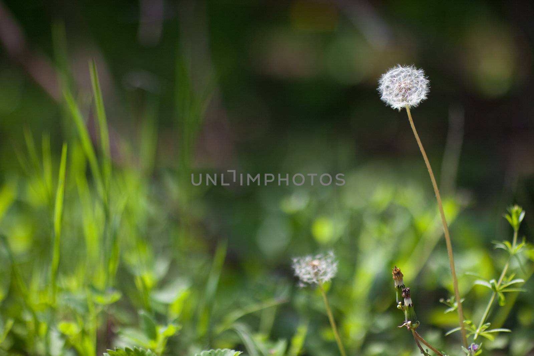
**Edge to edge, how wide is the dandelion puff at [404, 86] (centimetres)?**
4.2 centimetres

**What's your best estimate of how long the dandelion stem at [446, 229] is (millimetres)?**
193 millimetres

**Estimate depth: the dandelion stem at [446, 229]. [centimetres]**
47.9 centimetres

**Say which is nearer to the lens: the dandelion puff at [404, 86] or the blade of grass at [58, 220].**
the dandelion puff

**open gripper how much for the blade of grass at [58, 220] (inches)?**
0.2 inches

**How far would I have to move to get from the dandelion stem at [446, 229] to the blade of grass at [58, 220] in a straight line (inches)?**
13.6 inches

